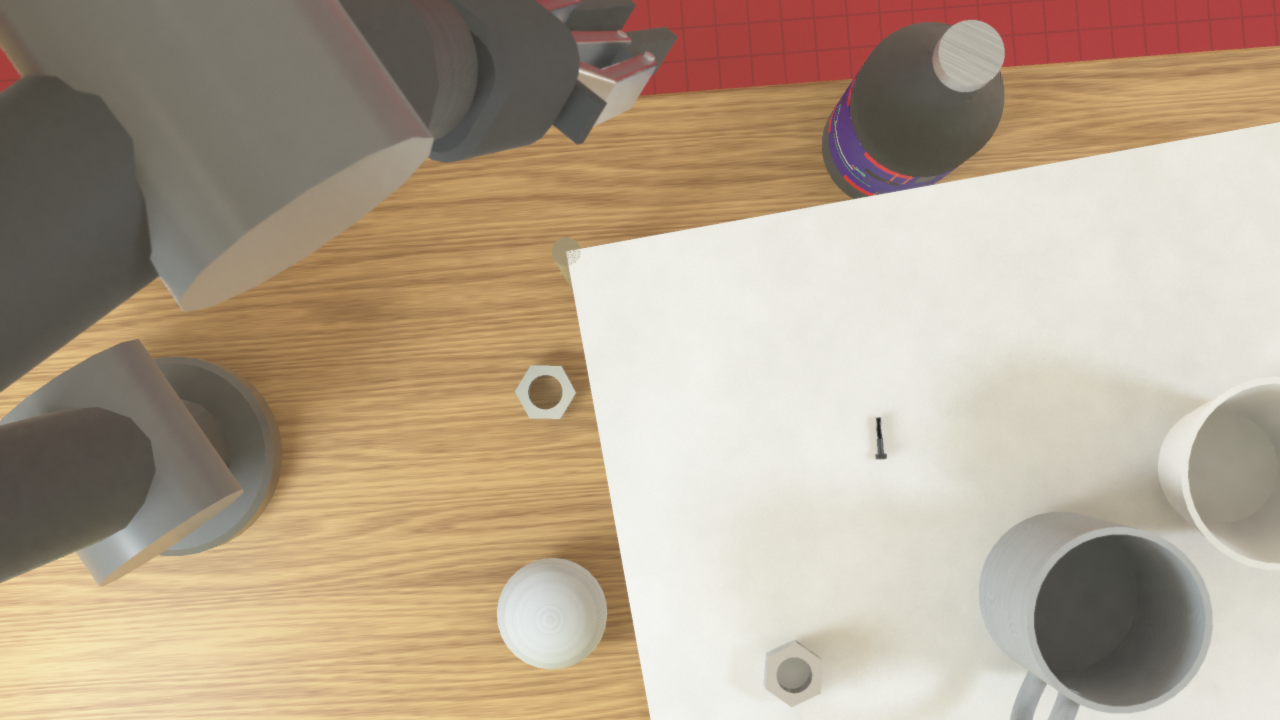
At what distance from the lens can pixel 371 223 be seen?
3.722ft

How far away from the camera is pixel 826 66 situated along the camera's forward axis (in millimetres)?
1907

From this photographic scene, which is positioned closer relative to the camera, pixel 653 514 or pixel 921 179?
pixel 653 514

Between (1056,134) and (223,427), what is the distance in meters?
0.537

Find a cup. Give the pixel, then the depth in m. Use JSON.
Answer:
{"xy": [1230, 471], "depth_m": 0.859}

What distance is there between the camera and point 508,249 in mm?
1134

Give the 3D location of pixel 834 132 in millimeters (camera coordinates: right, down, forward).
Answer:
(112, -131, 1062)

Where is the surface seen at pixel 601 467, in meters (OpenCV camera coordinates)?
(-0.024, 0.066, 1.131)

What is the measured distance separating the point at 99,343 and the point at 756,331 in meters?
0.471

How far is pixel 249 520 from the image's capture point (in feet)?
3.607

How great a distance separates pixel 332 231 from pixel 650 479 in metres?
0.312

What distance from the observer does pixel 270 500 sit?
3.695 ft

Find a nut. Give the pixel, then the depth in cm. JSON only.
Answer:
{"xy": [526, 397], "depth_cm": 111.5}

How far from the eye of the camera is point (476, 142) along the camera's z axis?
0.648m

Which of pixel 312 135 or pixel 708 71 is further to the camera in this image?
pixel 708 71

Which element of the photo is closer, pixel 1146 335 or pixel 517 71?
pixel 517 71

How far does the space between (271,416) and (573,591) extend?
0.709 feet

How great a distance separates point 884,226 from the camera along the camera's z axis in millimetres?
866

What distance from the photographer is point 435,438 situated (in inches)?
44.55
